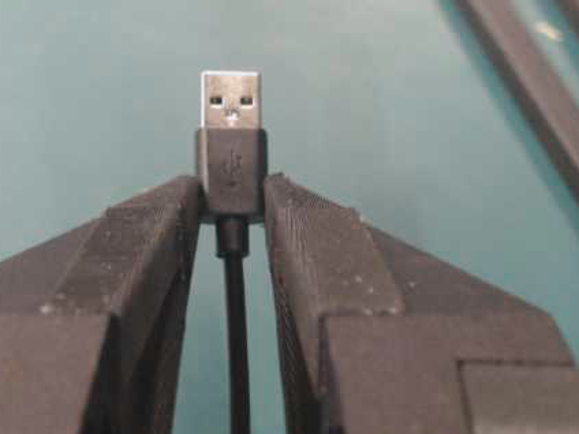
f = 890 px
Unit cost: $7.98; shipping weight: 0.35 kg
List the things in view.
USB connector with cable, two gripper fingers, teal surface, dark bar
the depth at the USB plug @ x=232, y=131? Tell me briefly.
I'd say 16.4 cm.
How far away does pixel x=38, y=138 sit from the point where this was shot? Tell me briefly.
It's 19.1 cm away.
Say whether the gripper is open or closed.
Closed on an object
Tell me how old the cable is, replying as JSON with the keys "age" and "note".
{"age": null, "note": "The photo can't show how old the cable is."}
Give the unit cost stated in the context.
$7.98
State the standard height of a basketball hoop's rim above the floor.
10 feet (about 3.05 m)
